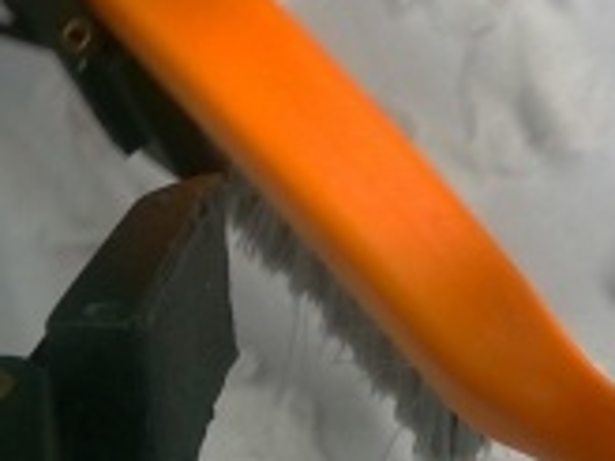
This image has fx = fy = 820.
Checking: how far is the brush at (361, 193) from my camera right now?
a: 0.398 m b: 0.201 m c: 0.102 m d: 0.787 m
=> c: 0.102 m
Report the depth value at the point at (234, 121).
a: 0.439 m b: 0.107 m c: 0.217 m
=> b: 0.107 m
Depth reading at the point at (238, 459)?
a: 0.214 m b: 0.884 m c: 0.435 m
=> a: 0.214 m
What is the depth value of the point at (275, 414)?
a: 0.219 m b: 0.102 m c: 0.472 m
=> a: 0.219 m
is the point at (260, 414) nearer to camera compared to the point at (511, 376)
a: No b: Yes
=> a: No
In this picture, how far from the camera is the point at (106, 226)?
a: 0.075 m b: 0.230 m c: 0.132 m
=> b: 0.230 m
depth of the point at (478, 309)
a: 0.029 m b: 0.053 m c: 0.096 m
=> c: 0.096 m
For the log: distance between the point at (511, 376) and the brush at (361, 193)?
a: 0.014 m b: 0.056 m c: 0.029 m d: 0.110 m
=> c: 0.029 m
